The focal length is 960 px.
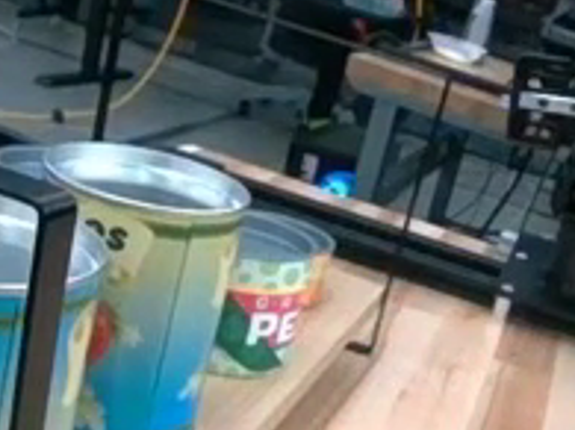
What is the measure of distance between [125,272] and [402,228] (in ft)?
1.74

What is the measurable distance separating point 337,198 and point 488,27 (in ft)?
6.08

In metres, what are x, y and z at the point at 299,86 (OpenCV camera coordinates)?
(0.081, -0.615, 4.832)

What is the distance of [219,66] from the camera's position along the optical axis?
487.1 cm

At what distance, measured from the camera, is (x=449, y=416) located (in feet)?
1.76

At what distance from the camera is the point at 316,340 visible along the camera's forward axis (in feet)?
1.65

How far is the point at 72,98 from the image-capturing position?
4.32 m

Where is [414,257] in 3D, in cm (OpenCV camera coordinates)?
(10.4, 3.4, 77.7)

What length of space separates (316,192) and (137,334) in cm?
59.5

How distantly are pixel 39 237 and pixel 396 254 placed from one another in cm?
60.8

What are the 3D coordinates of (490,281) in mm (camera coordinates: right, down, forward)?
(164, 52, 759)

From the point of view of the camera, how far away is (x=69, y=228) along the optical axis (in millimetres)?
185

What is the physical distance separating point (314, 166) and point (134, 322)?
8.865 feet

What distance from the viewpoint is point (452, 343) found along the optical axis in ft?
2.15

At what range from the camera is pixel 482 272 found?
0.79m

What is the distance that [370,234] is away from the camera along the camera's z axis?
820 mm

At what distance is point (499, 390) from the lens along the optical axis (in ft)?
1.94
